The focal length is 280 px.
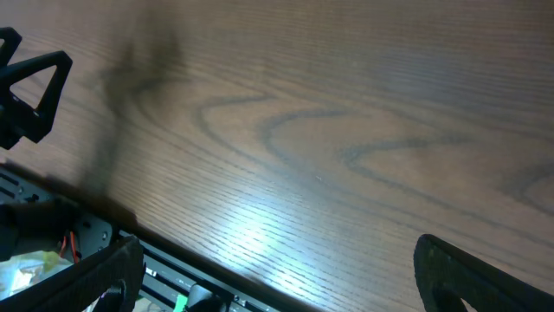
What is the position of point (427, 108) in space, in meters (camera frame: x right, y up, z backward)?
(0.144, 0.043, -0.264)

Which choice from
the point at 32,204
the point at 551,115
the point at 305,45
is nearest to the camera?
the point at 551,115

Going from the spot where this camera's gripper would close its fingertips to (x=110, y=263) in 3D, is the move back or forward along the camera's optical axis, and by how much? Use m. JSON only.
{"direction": "back", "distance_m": 0.018}

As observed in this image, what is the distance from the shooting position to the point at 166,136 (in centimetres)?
36.4

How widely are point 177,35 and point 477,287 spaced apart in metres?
0.403

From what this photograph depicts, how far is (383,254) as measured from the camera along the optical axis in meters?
0.264

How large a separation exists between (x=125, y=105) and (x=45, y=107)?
13.2 cm

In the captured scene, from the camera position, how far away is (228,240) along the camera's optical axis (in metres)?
0.319

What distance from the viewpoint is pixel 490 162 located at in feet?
0.795

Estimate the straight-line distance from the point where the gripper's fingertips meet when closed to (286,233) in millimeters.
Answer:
209

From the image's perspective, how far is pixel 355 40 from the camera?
293 mm

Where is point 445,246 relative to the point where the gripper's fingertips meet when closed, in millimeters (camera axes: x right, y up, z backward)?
(50, 8, 14)

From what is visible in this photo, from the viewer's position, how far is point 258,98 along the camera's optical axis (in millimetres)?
324

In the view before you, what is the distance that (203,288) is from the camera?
29.8 cm

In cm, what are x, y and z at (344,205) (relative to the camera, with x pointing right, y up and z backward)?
(6.9, -5.1, -28.0)

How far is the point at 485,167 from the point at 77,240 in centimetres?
46.0

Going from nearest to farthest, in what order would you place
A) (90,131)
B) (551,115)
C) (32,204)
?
(551,115) → (32,204) → (90,131)

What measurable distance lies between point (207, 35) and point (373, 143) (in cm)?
24.4

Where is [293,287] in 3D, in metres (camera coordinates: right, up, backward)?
(0.020, -0.137, -0.289)

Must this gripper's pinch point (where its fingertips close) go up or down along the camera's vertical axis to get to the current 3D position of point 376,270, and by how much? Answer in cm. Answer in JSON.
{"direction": "down", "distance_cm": 7.5}

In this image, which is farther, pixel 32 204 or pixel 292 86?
pixel 32 204

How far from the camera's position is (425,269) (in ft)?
0.290

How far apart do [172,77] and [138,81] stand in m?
0.058

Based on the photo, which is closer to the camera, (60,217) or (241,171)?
(241,171)

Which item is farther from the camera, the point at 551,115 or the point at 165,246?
the point at 165,246

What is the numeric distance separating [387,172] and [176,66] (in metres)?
0.291

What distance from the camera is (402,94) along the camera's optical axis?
0.272 metres
